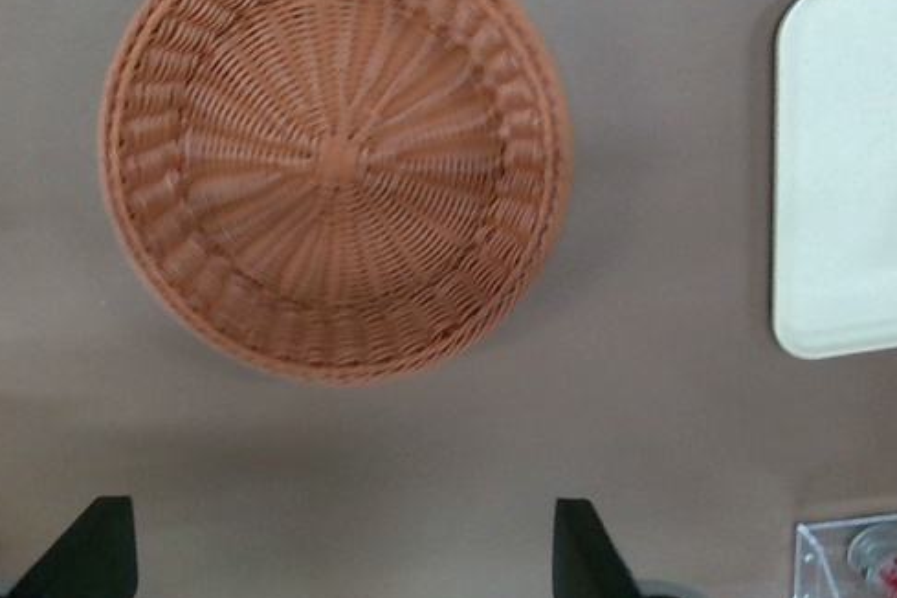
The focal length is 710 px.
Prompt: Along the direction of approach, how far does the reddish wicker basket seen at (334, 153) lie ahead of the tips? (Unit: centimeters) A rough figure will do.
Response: approx. 34cm

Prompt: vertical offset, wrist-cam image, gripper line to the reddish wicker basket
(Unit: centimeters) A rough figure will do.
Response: up by 8cm

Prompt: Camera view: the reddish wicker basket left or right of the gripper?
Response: left

